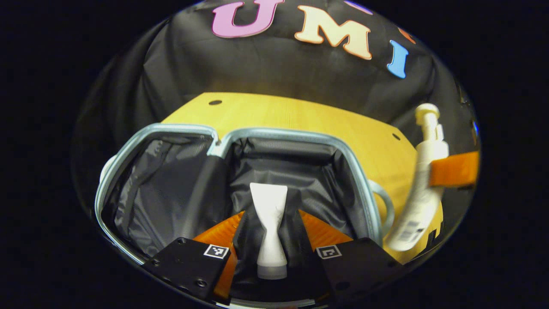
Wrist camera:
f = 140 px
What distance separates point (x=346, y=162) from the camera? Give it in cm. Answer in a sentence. Point (x=346, y=162) sits about 21.9 centimetres away.
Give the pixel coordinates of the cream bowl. There isn't a cream bowl in this view.
